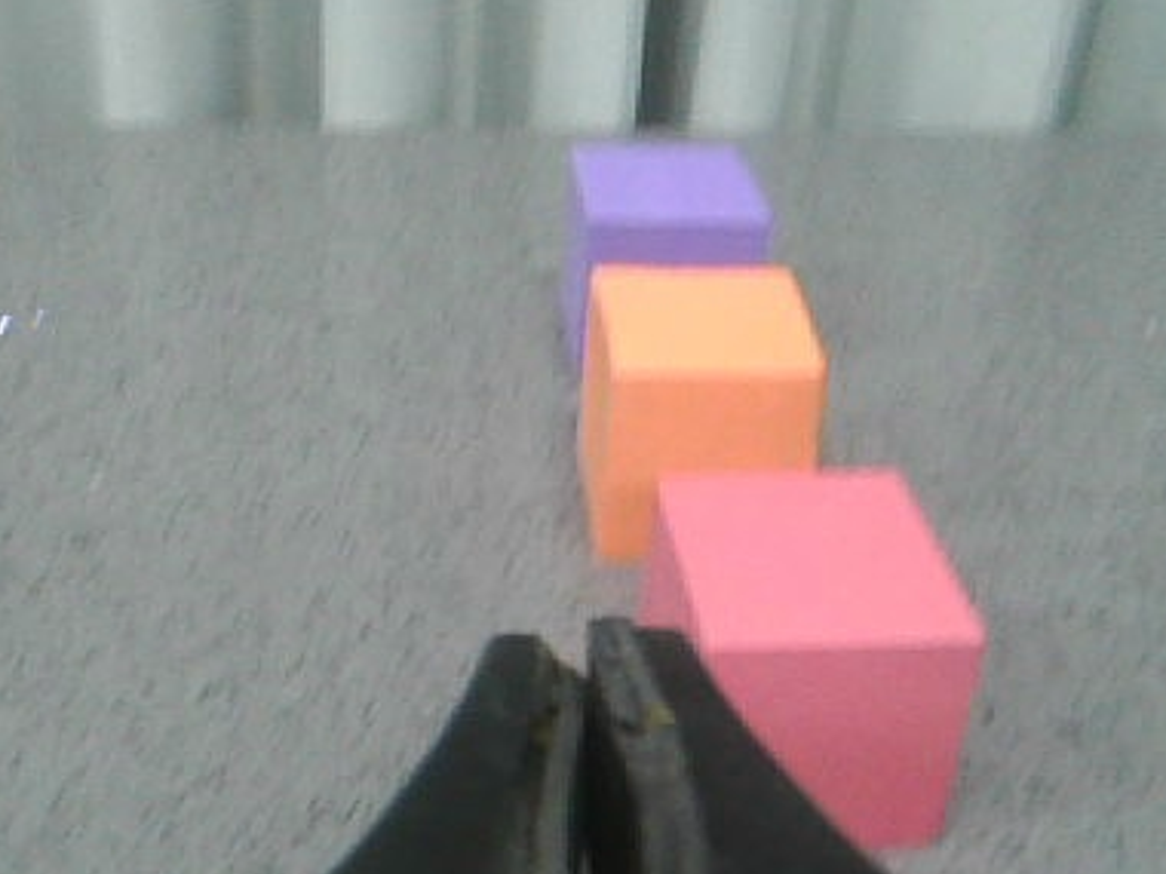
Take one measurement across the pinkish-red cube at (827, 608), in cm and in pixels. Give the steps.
Actual size ≈ 8.3 cm
Endpoints: (699, 475), (961, 746)
Size in the image = √((961 - 699)² + (746 - 475)²) = 377 px
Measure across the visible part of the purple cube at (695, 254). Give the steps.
Actual size ≈ 6.6 cm
Endpoints: (569, 254), (768, 254)
Size in the image = 768 - 569 = 199 px
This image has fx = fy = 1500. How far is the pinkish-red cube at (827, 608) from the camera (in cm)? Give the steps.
Depth = focal length · actual size / size in the image = 1500 · 8.3 / 377 = 33.0 cm
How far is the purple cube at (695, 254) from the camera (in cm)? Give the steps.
Depth = focal length · actual size / size in the image = 1500 · 6.6 / 199 = 49.7 cm
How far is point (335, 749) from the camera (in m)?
0.356
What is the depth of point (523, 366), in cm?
51.7
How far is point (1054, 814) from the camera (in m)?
0.354
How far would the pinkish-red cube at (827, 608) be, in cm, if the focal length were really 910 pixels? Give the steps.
Depth = focal length · actual size / size in the image = 910 · 8.3 / 377 = 20.0 cm
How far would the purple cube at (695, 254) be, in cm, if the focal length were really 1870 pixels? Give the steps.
Depth = focal length · actual size / size in the image = 1870 · 6.6 / 199 = 62.0 cm
